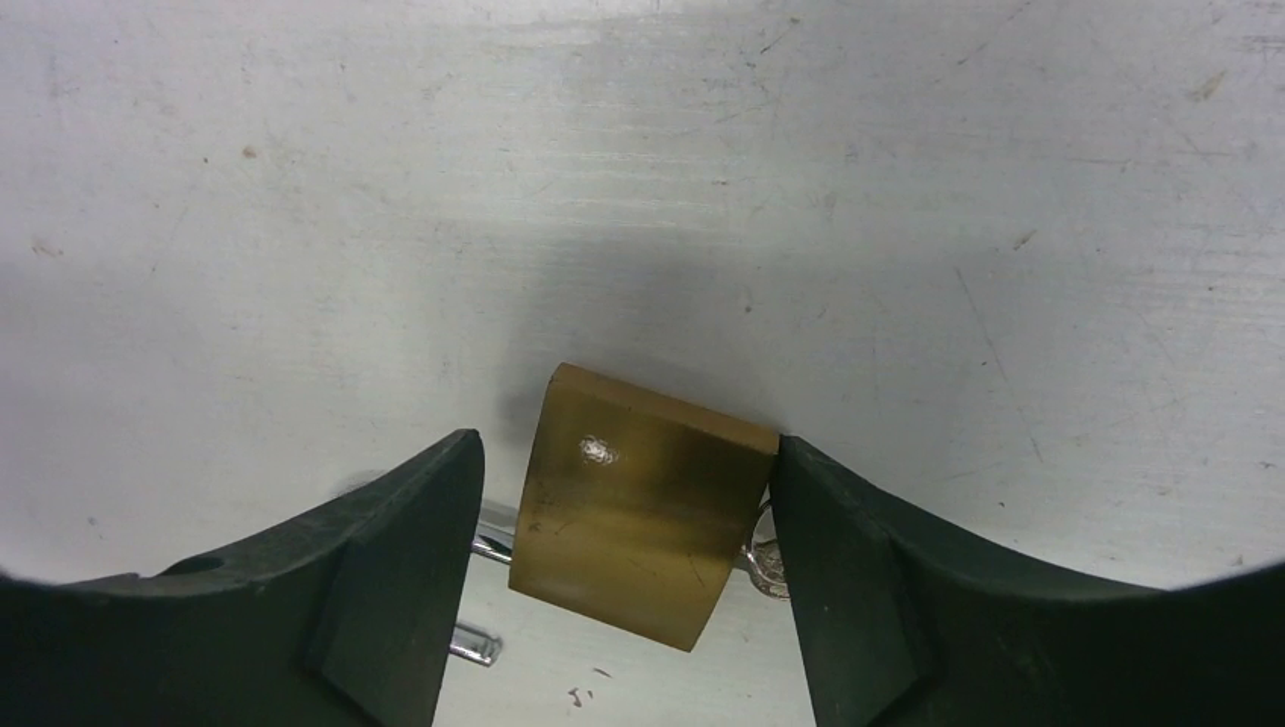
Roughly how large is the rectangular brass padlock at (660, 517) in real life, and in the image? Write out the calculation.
Physical span ≈ 4.9 cm
Endpoints: (527, 475), (741, 544)
Apparent span = √((741 − 527)² + (544 − 475)²) = 225 px
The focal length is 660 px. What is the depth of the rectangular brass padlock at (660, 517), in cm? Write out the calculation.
Distance from the camera = focal length × physical span / apparent span = 660 × 4.9 / 225 = 14.4 cm
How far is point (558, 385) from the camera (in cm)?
14.0
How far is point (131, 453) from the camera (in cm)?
19.3
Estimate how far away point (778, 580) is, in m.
0.162
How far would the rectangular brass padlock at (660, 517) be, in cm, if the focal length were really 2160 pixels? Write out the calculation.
Distance from the camera = focal length × physical span / apparent span = 2160 × 4.9 / 225 = 47.0 cm
